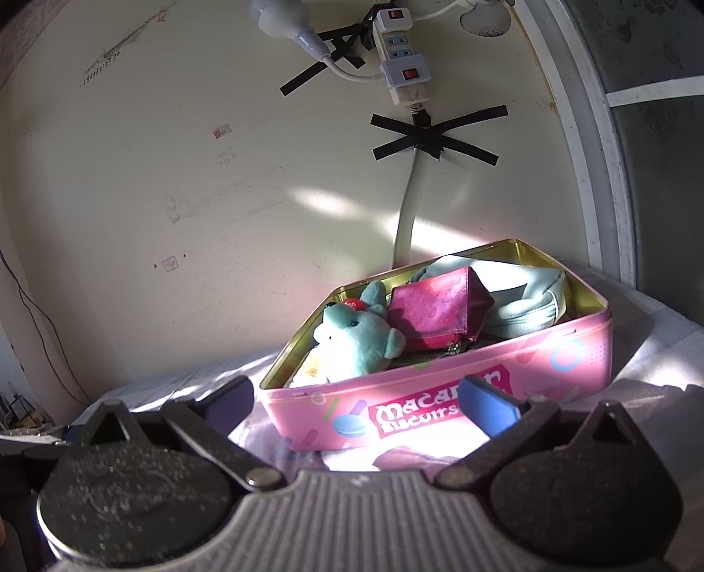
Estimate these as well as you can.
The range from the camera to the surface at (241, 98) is 43.8 cm.
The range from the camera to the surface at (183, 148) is 46.7 cm.
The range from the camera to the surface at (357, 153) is 46.9 cm.
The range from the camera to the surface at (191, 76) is 41.9 cm.
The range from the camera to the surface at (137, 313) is 58.3 cm.
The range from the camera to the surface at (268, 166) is 48.0 cm.
